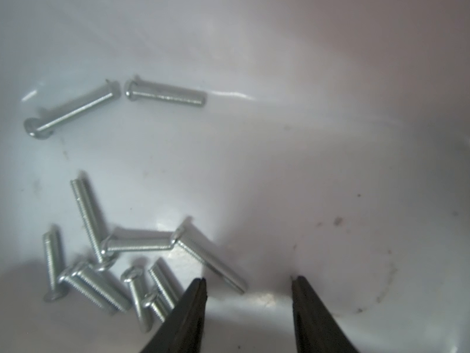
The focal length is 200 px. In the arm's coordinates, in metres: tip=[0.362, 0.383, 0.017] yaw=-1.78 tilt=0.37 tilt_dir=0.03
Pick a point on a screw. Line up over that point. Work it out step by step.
Screw: at (39, 126)
Going straight down, the gripper lands at: (247, 283)
Error right in the picture ≈ -0.098 m
Error up in the picture ≈ 0.071 m
Picture right, in the arm's axes = (cos(yaw), sin(yaw)) = (cos(-1.78), sin(-1.78)) = (-0.208, -0.978)
Picture up, in the arm's axes = (-sin(yaw), cos(yaw)) = (0.978, -0.208)
Move = error right × picture right + error up × picture up = -0.098 × (-0.208, -0.978) + 0.071 × (0.978, -0.208) = (0.090, 0.081) m
New position = tip + move = (0.362, 0.383) + (0.090, 0.081) = (0.452, 0.464) m
Length of the move = √(0.090² + 0.081²) = 0.121 m
Lined up before the move (within 0.02 m)? 0.121 ≥ 0.02, so no
